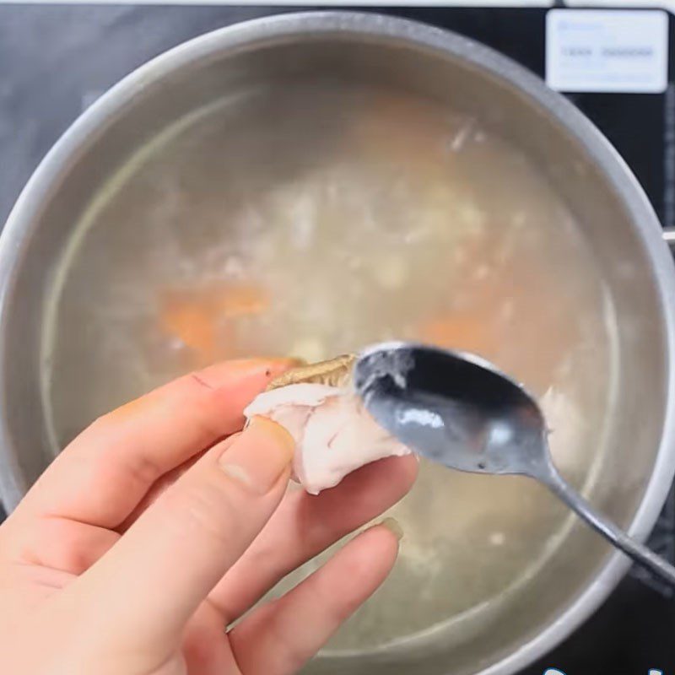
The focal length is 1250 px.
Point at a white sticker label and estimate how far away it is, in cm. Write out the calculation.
Location: (607, 51)
Edges: (546, 48), (667, 52)
Span in pixels = √((667 - 546)² + (52 - 48)²) = 121 px
True span ≈ 4.3 cm
Distance from the camera = focal length · true span / span in pixels = 1250 · 4.3 / 121 = 44.4 cm
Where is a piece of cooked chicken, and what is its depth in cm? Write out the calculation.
Location: (325, 423)
Edges: (283, 375), (364, 465)
Span in pixels = √((364 - 283)² + (465 - 375)²) = 121 px
True span ≈ 3.5 cm
Distance from the camera = focal length · true span / span in pixels = 1250 · 3.5 / 121 = 36.2 cm
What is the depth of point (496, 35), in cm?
43.7
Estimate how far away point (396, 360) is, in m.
0.349
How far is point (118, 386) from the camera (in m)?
0.449
